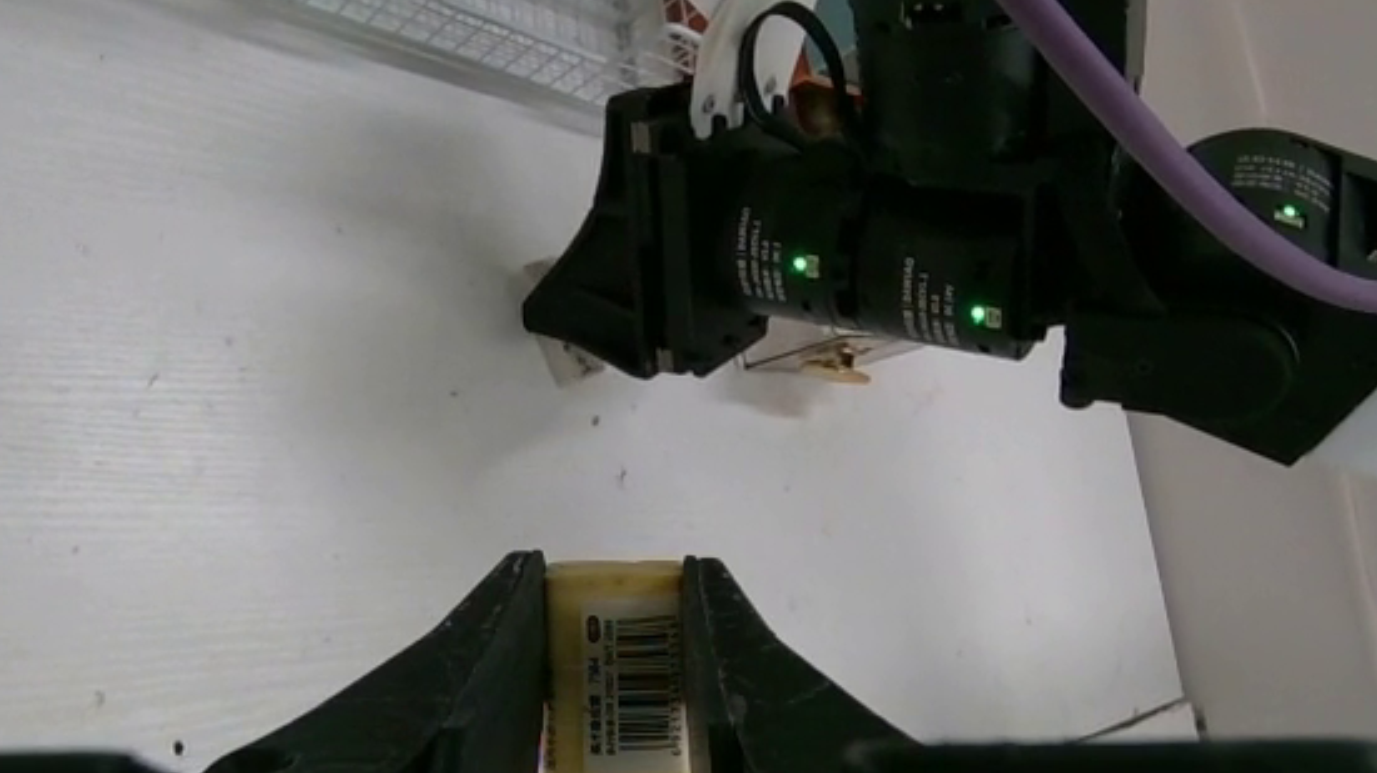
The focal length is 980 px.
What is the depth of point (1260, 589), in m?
0.747
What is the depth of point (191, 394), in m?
0.320
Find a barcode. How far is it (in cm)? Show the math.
Location: (647, 641)
Edge pixels: (645, 619), (649, 751)
Size in pixels = √((649 − 645)² + (751 − 619)²) = 132 px
Actual size ≈ 1.9 cm
Depth = focal length × actual size ÷ size in pixels = 980 × 1.9 ÷ 132 = 14.1 cm
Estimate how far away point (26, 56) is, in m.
0.306
